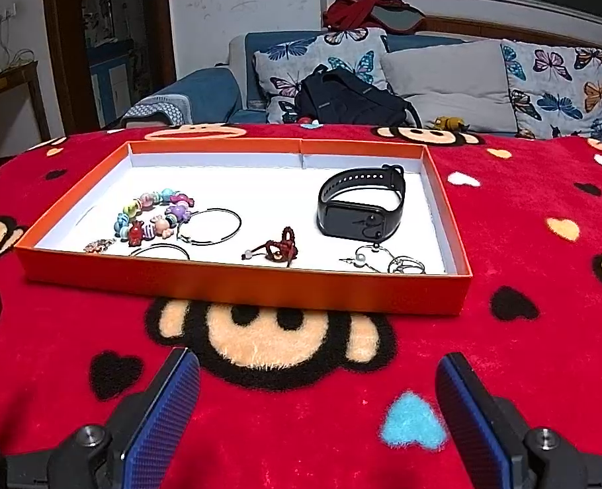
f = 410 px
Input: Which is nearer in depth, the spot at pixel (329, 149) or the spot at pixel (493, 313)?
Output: The spot at pixel (493, 313) is closest.
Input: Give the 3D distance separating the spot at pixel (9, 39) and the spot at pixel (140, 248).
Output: ~2727 mm
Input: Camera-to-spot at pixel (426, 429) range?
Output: I'd say 159 mm.
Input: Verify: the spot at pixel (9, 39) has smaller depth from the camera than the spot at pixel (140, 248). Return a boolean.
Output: False
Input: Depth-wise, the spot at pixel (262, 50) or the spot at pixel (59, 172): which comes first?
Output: The spot at pixel (59, 172) is closer to the camera.
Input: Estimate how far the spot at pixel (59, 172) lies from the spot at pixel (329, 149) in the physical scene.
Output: It's about 335 mm.
